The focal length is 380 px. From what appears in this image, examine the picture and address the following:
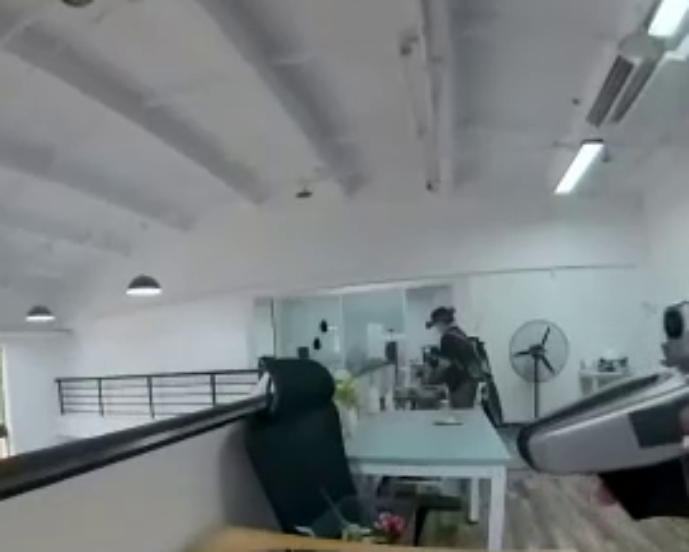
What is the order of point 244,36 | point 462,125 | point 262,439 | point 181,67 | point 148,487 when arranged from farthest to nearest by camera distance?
point 462,125, point 181,67, point 244,36, point 262,439, point 148,487

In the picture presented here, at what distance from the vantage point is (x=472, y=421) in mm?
1991

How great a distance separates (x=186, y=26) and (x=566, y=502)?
4.752 meters

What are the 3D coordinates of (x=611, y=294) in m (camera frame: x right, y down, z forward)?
(3.748, 0.104, 4.948)

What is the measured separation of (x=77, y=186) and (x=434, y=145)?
440.6 centimetres

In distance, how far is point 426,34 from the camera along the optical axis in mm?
2804

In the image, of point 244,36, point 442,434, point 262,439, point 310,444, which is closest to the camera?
point 262,439

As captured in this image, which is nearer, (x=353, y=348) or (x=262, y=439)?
(x=262, y=439)

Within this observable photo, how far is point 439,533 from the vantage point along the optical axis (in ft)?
6.927

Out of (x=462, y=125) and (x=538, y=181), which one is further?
(x=538, y=181)

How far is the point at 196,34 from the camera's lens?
2957 mm

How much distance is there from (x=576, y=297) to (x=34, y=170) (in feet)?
23.391

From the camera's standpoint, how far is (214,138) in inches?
179.33

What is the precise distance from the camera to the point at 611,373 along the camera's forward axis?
4.487 m

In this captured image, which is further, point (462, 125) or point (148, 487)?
point (462, 125)

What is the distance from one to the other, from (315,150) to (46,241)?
4569 mm

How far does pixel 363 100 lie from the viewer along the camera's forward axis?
4.024 m

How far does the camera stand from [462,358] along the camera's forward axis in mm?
3847

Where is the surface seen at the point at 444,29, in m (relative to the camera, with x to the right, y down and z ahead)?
(0.752, -1.855, 2.745)

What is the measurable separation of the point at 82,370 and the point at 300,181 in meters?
5.265

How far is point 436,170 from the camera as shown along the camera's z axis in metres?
5.103

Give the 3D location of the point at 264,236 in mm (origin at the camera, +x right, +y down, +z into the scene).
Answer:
(-1265, -654, 6155)

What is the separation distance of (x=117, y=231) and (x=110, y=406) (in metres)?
3.127
